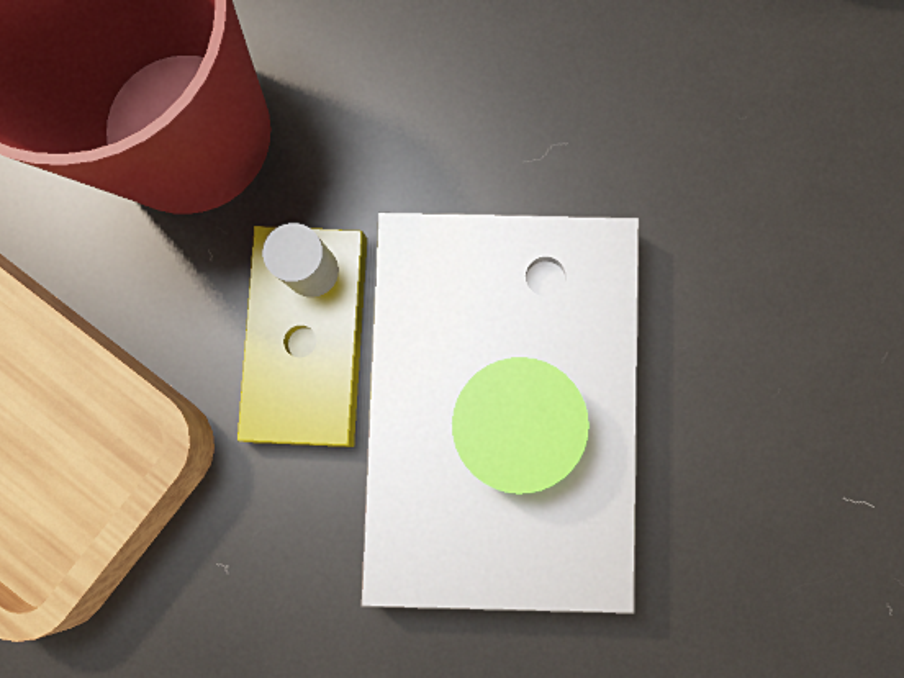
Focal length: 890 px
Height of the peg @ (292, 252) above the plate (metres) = 0.025 meters
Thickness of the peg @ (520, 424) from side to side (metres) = 0.044 meters
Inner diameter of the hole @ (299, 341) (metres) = 0.012 meters
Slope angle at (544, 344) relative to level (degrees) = 0°
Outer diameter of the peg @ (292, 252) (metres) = 0.020 meters
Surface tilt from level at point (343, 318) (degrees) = 0°
